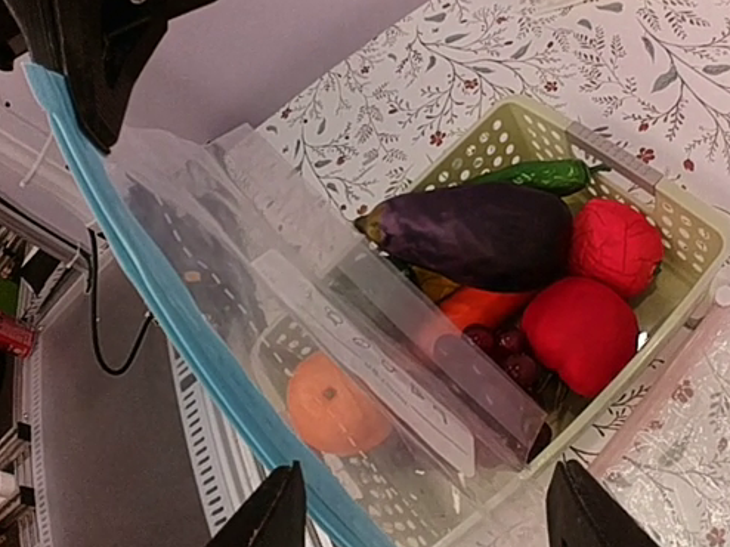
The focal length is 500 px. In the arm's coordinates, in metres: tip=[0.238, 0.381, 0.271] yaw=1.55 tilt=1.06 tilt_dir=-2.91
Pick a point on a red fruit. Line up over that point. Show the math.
Red fruit: at (580, 327)
Where the gripper would land: (587, 495)
Error right in the image ≈ 0.017 m
Error up in the image ≈ 0.094 m
Image right, in the arm's axes = (cos(yaw), sin(yaw)) = (cos(1.55), sin(1.55)) = (0.021, 1.000)
Image up, in the arm's axes = (-sin(yaw), cos(yaw)) = (-1.000, 0.021)
Move = error right × image right + error up × image up = 0.017 × (0.021, 1.000) + 0.094 × (-1.000, 0.021) = (-0.094, 0.019) m
Target = tip + move = (0.238, 0.381) + (-0.094, 0.019) = (0.144, 0.400) m
Distance to move = √((-0.094)² + 0.019²) = 0.096 m
Already lined up (within 0.02 m)? 0.096 ≥ 0.02, so no
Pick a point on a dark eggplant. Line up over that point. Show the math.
Dark eggplant: at (494, 235)
Where the gripper would land: (587, 495)
Error right in the image ≈ -0.023 m
Error up in the image ≈ 0.156 m
Image right, in the arm's axes = (cos(yaw), sin(yaw)) = (cos(1.55), sin(1.55)) = (0.021, 1.000)
Image up, in the arm's axes = (-sin(yaw), cos(yaw)) = (-1.000, 0.021)
Move = error right × image right + error up × image up = -0.023 × (0.021, 1.000) + 0.156 × (-1.000, 0.021) = (-0.156, -0.020) m
Target = tip + move = (0.238, 0.381) + (-0.156, -0.020) = (0.082, 0.361) m
Distance to move = √((-0.156)² + (-0.020)²) = 0.157 m
Already lined up (within 0.02 m)? 0.157 ≥ 0.02, so no
